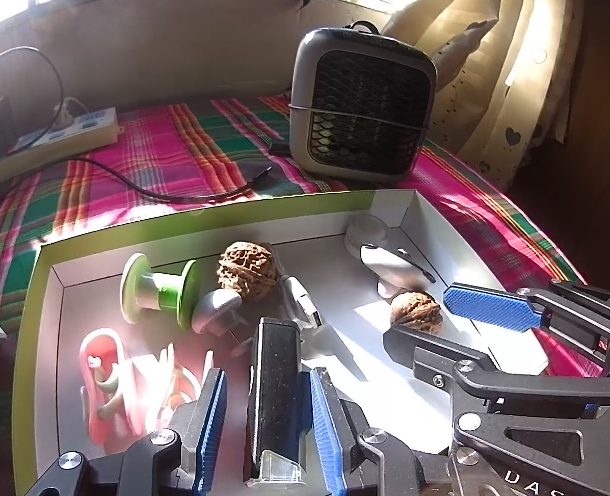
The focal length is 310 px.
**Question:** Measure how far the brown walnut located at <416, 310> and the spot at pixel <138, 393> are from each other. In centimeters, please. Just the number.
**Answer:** 13.3

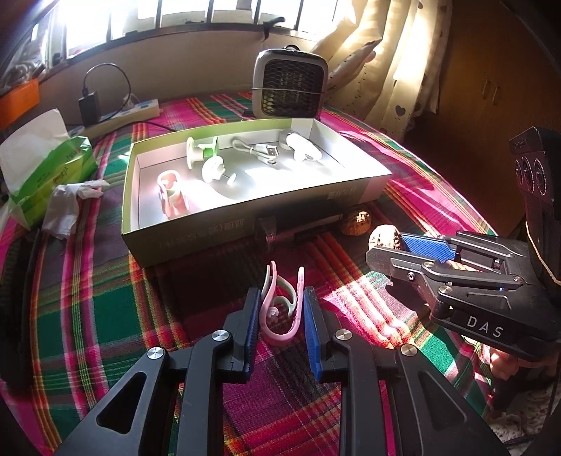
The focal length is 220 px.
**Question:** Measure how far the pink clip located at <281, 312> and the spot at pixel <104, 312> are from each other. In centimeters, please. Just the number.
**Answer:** 12.2

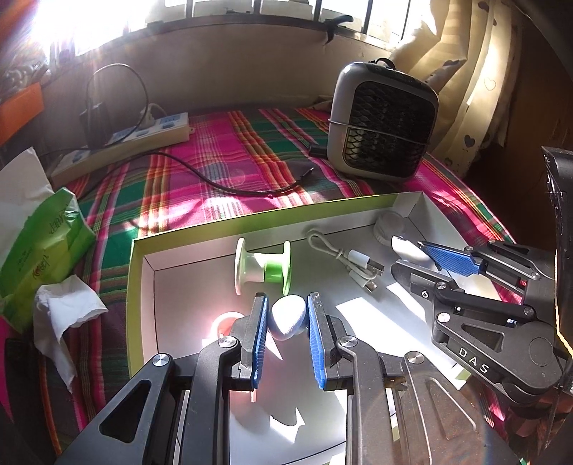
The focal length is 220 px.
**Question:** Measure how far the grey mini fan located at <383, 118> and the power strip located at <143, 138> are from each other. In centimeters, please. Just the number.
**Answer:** 30.3

